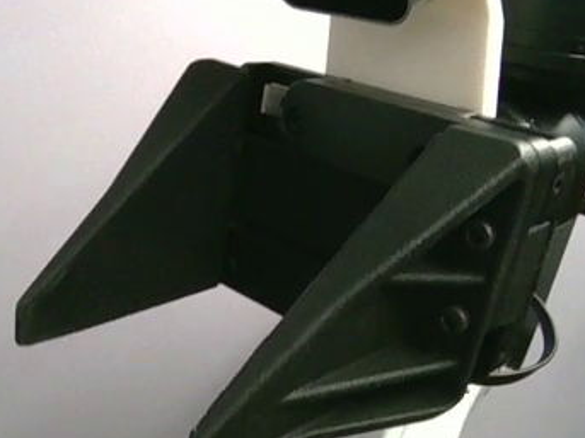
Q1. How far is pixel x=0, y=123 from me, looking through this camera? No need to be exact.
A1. ~763 millimeters.

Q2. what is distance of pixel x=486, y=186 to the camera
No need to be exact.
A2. ~165 millimeters.

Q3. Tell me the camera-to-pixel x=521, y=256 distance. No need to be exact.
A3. ~188 millimeters.

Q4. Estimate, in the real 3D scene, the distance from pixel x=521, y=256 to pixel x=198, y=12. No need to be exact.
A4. ~631 millimeters.

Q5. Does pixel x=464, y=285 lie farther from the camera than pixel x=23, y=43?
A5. No.

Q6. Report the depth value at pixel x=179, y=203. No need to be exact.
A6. ~197 millimeters.

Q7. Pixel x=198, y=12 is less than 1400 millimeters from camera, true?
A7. Yes.

